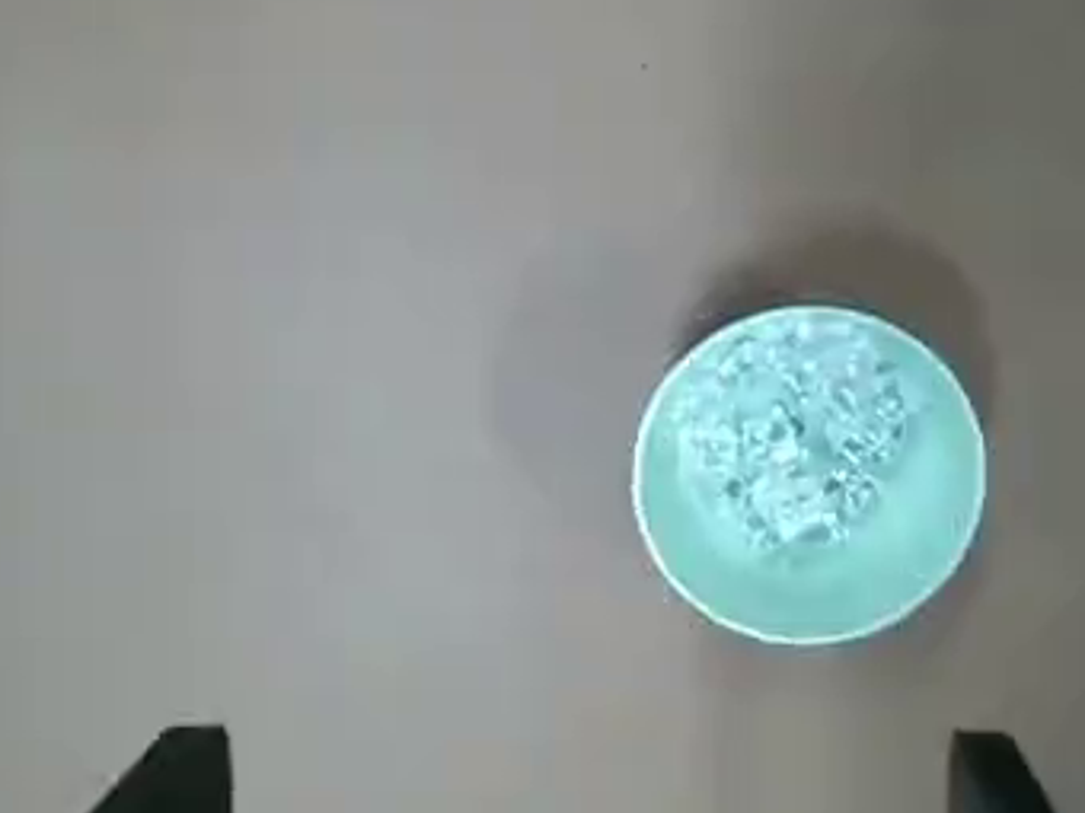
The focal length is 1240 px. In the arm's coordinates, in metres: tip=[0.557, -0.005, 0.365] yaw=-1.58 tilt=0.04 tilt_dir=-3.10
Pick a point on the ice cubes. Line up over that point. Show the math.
Ice cubes: pixel (789, 432)
Spot straight below the gripper: (655, 323)
Offset right in the image ≈ 0.054 m
Offset up in the image ≈ -0.044 m
Image right, in the arm's axes = (cos(yaw), sin(yaw)) = (cos(-1.58), sin(-1.58)) = (-0.009, -1.000)
Image up, in the arm's axes = (-sin(yaw), cos(yaw)) = (1.000, -0.009)
Move = offset right · image right + offset up · image up = 0.054 · (-0.009, -1.000) + (-0.044) · (1.000, -0.009) = (-0.044, -0.054) m
New position = tip + move = (0.557, -0.005) + (-0.044, -0.054) = (0.513, -0.059) m
Length of the move = √((-0.044)² + (-0.054)²) = 0.070 m
Lined up to begin with (within 0.02 m)? 0.070 ≥ 0.02, so no
